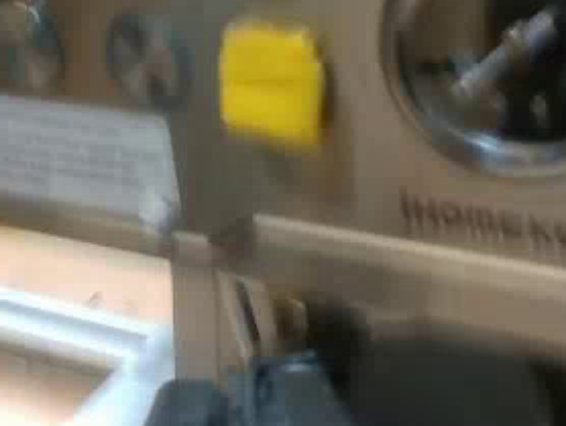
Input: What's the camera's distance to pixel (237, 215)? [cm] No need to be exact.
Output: 26 centimetres
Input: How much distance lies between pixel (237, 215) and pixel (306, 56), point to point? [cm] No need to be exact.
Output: 4 centimetres
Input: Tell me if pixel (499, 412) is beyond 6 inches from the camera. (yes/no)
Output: yes
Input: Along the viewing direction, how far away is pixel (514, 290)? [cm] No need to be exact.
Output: 24 centimetres
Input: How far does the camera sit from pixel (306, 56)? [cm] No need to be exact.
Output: 23 centimetres
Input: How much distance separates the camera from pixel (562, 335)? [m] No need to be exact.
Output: 0.24 metres
